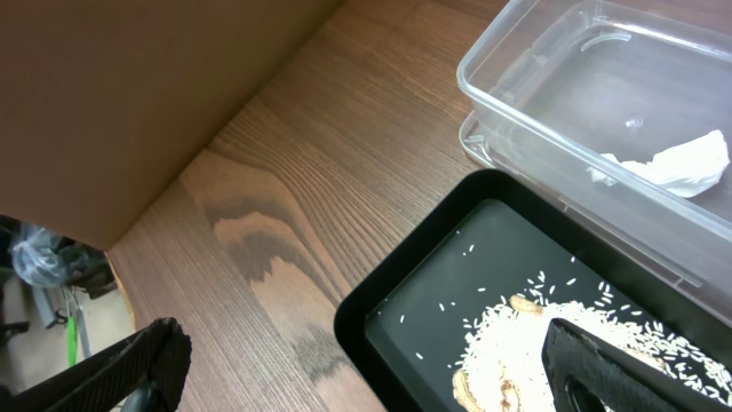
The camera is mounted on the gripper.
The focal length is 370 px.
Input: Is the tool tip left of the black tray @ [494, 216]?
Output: yes
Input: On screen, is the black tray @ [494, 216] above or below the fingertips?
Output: above
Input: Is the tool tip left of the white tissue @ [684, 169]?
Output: yes
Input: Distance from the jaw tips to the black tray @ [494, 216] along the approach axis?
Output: 21.2 centimetres
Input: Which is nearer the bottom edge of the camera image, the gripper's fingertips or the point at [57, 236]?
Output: the gripper's fingertips
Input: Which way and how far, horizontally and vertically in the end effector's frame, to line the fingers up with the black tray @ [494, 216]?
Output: right: 11.0 centimetres, down: 7.6 centimetres
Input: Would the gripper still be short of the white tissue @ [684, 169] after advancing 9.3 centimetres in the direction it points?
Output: yes
